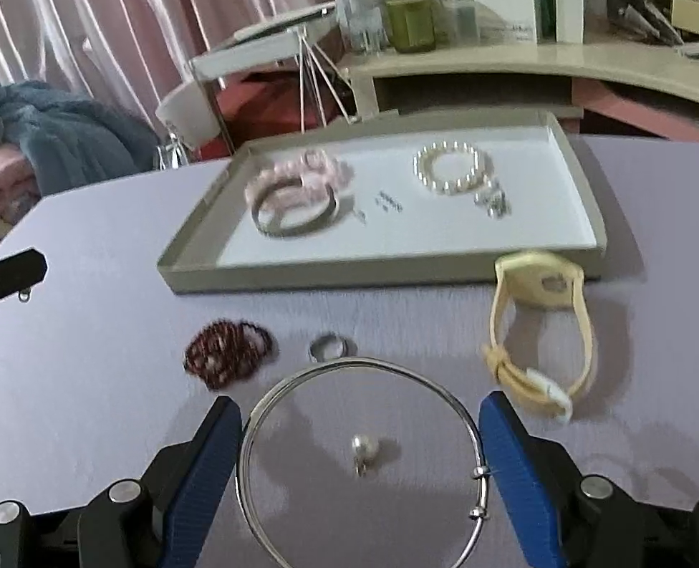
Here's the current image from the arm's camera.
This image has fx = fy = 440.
> What is the depth value of the spot at [265, 299]?
(A) 23.6in
(B) 5.5in
(C) 11.4in
(D) 49.1in
C
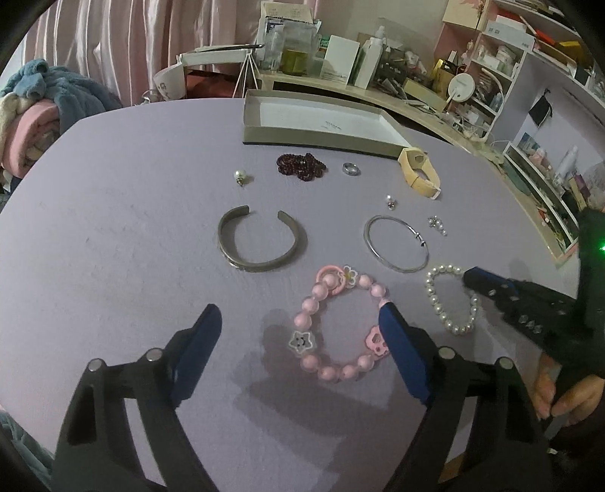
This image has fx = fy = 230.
> What is the depth value of the spot at [420, 238]?
(A) 6.2in
(B) 4.3in
(C) 9.0in
(D) 3.0in
C
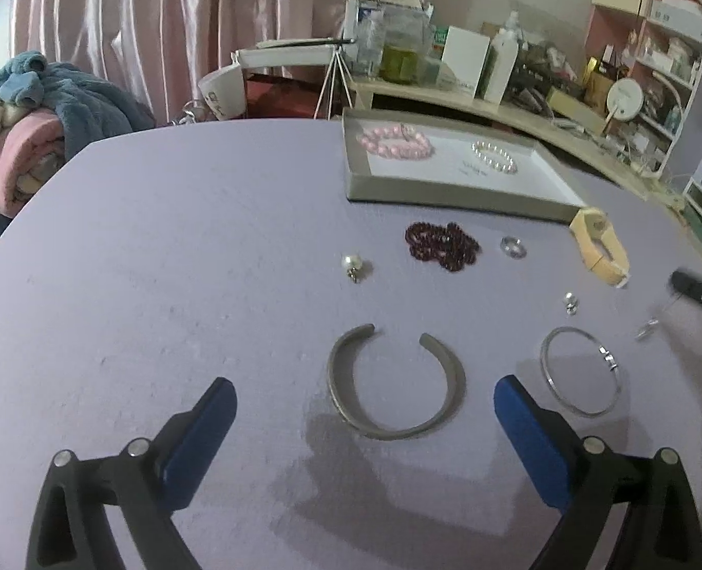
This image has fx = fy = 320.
> What is the depth value of the spot at [128, 415]?
(A) 2.6in
(B) 10.0in
(C) 1.3in
(D) 5.1in
D
